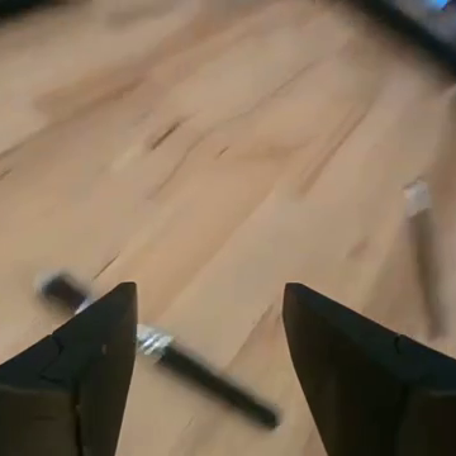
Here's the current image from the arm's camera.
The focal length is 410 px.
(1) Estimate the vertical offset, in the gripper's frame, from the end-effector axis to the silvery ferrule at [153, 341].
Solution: 6.8 cm down
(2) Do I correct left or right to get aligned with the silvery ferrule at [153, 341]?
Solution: left
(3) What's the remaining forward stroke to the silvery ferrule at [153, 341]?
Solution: approx. 8.0 cm
